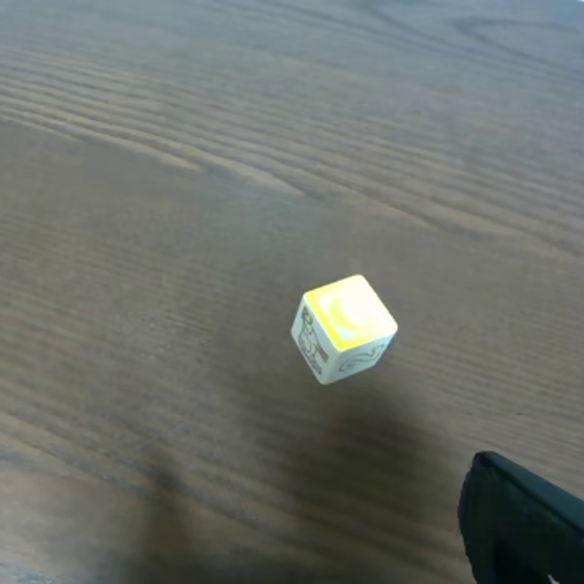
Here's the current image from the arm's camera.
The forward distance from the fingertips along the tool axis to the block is 110 mm.
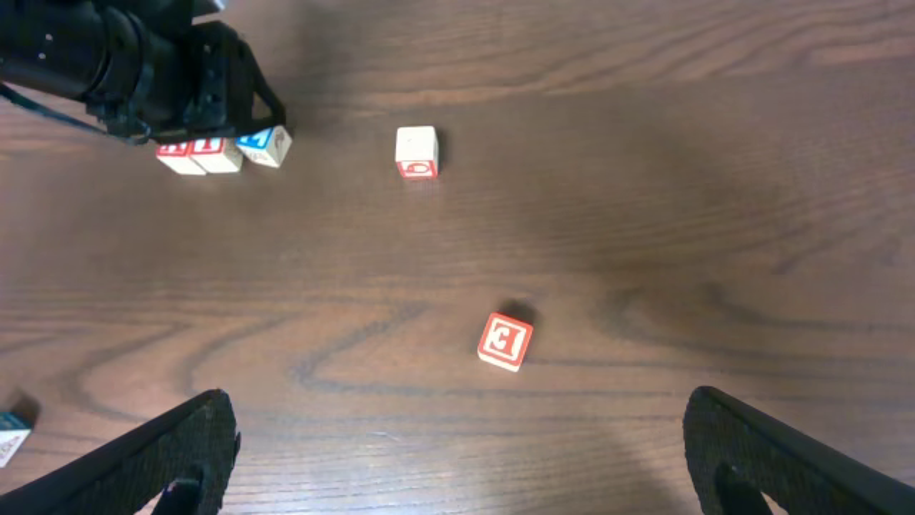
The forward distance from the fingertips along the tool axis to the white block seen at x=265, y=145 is 312 mm.
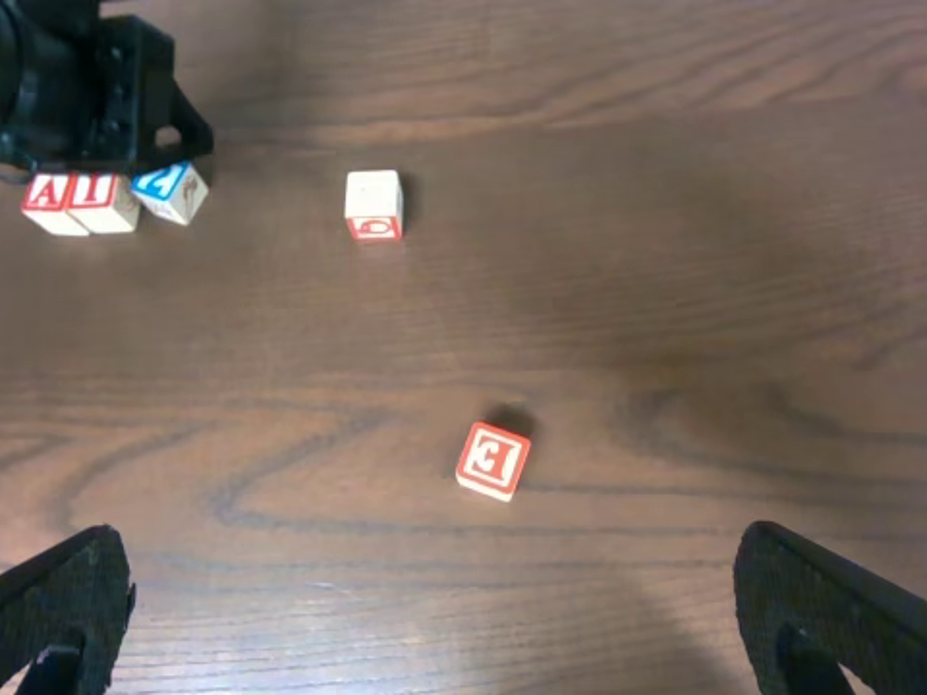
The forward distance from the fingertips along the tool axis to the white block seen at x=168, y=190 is 316 mm.
